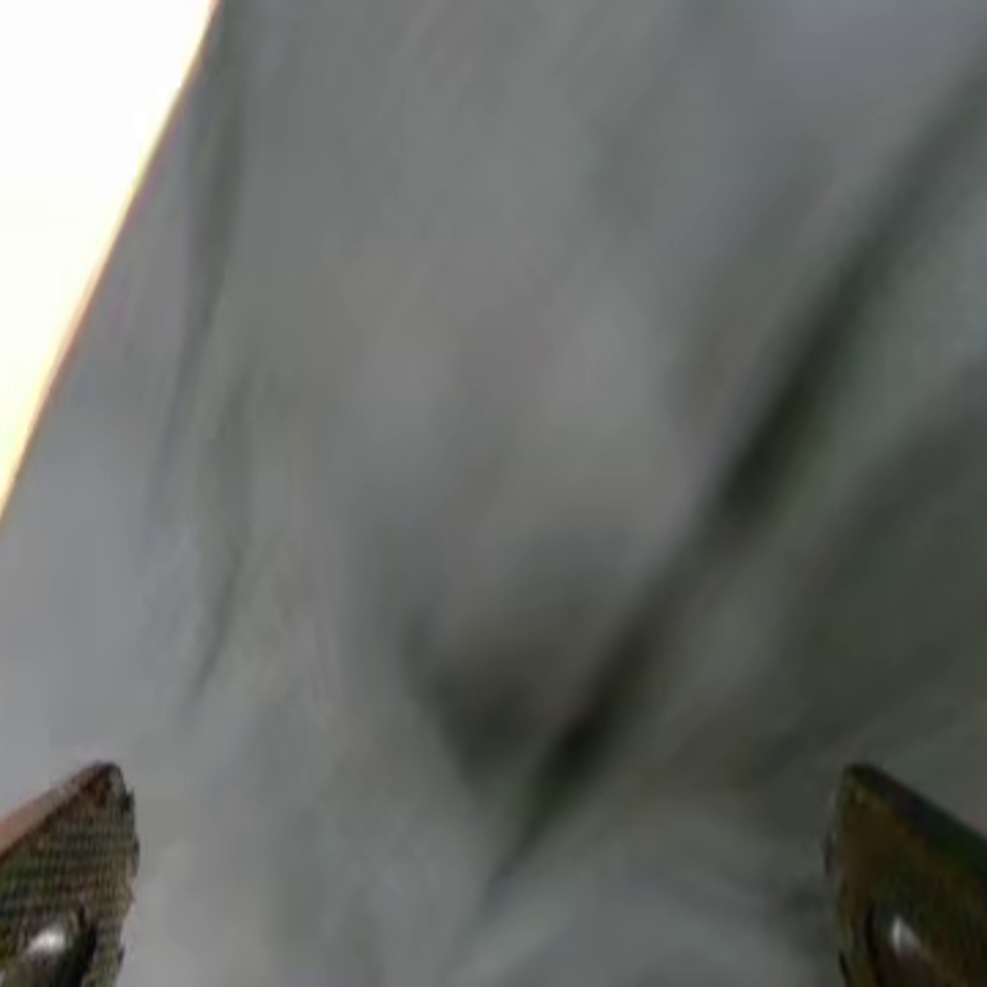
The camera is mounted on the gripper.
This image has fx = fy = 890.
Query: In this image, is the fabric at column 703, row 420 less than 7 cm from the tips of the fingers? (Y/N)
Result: N
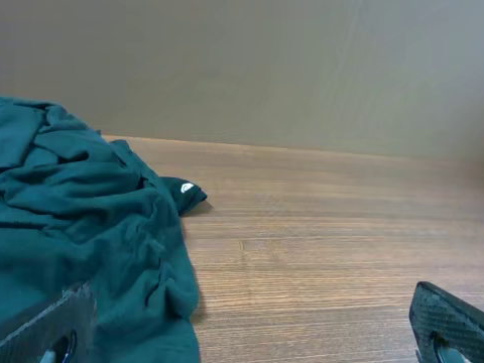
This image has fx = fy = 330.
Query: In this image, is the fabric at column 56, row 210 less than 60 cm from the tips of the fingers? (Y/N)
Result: Y
